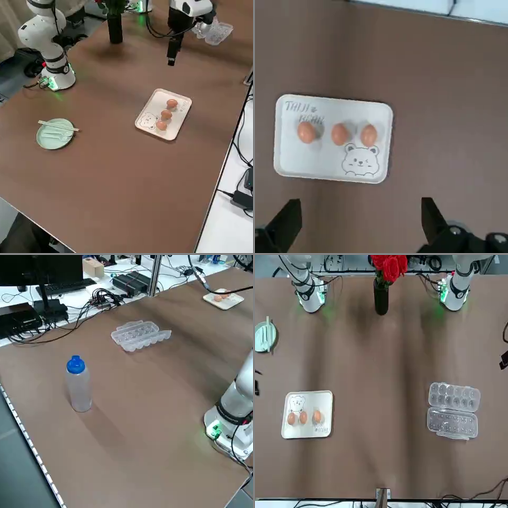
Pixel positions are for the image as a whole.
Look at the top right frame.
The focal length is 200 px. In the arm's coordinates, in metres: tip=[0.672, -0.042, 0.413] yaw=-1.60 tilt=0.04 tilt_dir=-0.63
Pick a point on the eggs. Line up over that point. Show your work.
Eggs: pixel (340, 134)
Where the gripper would land: (368, 136)
Gap right in the picture ≈ -0.072 m
Gap up in the picture ≈ 0.008 m
Picture right, in the arm's axes = (cos(yaw), sin(yaw)) = (cos(-1.60), sin(-1.60)) = (-0.029, -1.000)
Picture up, in the arm's axes = (-sin(yaw), cos(yaw)) = (1.000, -0.029)
Move = gap right × picture right + gap up × picture up = -0.072 × (-0.029, -1.000) + 0.008 × (1.000, -0.029) = (0.010, 0.072) m
Target = tip + move = (0.672, -0.042) + (0.010, 0.072) = (0.682, 0.030) m
Distance to move = √(0.010² + 0.072²) = 0.073 m
Lined up before moving (within 0.02 m)? 0.073 ≥ 0.02, so no
